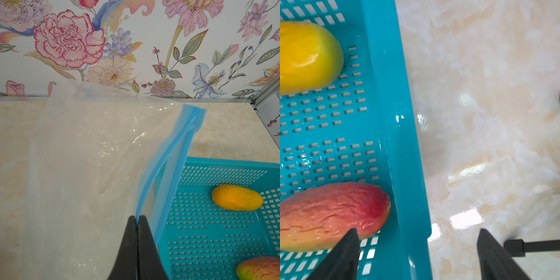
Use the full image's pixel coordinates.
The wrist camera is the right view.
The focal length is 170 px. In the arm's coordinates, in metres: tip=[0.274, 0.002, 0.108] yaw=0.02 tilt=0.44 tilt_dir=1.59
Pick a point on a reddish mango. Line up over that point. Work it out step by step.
Reddish mango: pixel (326, 216)
Spot straight below the gripper: (422, 241)
Error right in the image ≈ -0.079 m
Error up in the image ≈ -0.007 m (as if seen from straight overhead; perspective puts the point's pixel above the landing spot)
Image right, in the arm's axes = (cos(yaw), sin(yaw)) = (cos(0.02), sin(0.02)) = (1.000, 0.020)
Image up, in the arm's axes = (-sin(yaw), cos(yaw)) = (-0.020, 1.000)
Move = error right · image right + error up · image up = -0.079 · (1.000, 0.020) + (-0.007) · (-0.020, 1.000) = (-0.079, -0.009) m
Goal = tip + move = (0.274, 0.002) + (-0.079, -0.009) = (0.195, -0.007) m
Length of the move = √((-0.079)² + (-0.009)²) = 0.080 m
Lined up before the move (within 0.02 m)? 0.080 ≥ 0.02, so no
